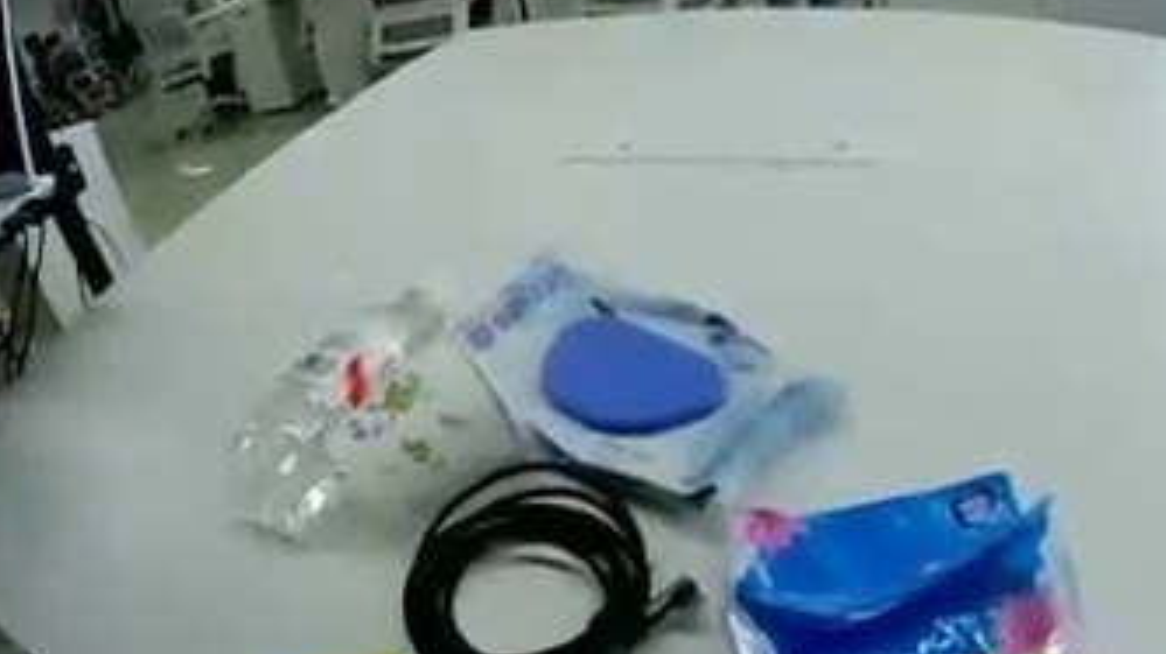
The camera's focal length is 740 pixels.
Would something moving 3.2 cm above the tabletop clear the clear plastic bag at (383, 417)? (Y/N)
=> N.
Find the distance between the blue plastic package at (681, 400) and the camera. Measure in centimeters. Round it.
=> 37 cm.
